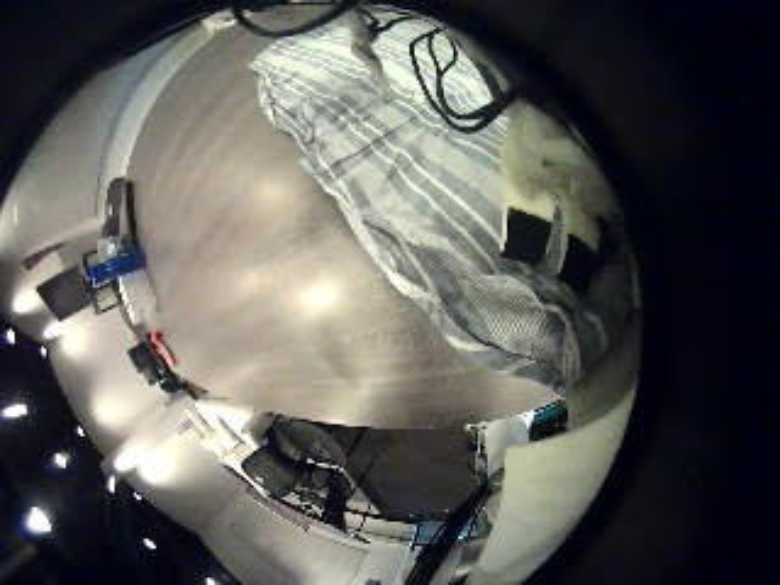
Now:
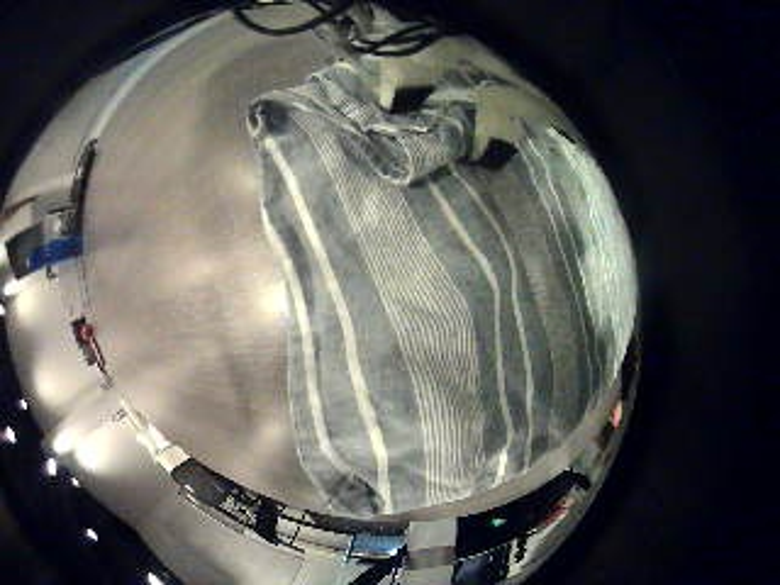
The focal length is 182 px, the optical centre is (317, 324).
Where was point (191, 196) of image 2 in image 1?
[298, 171]
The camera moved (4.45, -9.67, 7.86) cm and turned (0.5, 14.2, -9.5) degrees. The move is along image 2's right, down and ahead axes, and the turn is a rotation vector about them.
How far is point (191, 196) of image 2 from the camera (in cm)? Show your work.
Same point in image 1: (298, 171)
Lens distortion: too large to triangulate
Depth by eye ≈ 8.2 cm
